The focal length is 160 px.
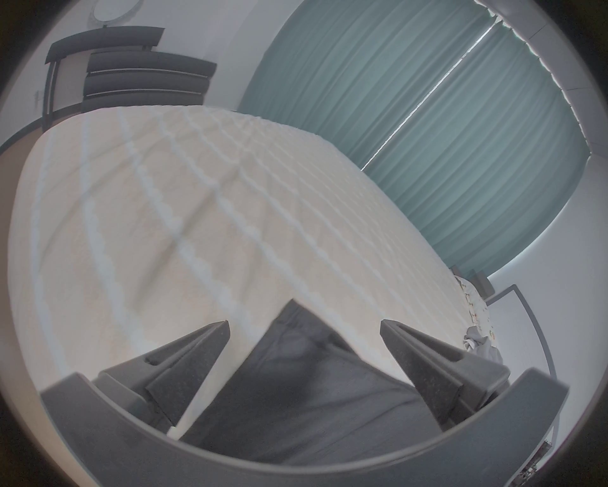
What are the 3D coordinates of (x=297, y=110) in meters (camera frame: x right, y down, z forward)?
(-0.056, -1.330, 1.371)

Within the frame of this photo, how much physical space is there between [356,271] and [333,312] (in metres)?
0.103

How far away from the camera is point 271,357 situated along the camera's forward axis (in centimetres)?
12.4

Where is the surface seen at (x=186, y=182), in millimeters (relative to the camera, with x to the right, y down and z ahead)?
(-155, -81, 184)

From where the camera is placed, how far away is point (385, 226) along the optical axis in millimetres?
537

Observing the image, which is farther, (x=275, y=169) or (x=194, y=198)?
(x=275, y=169)

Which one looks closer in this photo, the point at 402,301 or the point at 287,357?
the point at 287,357

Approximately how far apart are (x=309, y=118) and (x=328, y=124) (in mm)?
207

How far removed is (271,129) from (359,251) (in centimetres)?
53.9

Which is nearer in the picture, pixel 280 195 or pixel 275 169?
pixel 280 195

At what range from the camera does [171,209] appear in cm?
15.0

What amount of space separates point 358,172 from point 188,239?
996 millimetres

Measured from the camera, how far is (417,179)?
1161mm

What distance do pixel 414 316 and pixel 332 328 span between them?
0.264 m

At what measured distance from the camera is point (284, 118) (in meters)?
1.474

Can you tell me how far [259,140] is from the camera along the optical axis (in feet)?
1.332

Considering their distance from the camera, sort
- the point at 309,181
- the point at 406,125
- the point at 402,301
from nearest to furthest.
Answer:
the point at 402,301 < the point at 309,181 < the point at 406,125

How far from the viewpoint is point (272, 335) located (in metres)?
0.137

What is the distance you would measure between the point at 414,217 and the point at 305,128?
4.406 feet

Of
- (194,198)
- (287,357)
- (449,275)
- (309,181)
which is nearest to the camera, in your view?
(287,357)

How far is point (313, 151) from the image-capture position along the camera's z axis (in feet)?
2.059

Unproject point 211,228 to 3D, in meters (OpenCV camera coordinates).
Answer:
(-0.103, -0.017, 0.170)

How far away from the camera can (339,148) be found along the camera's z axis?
1374mm
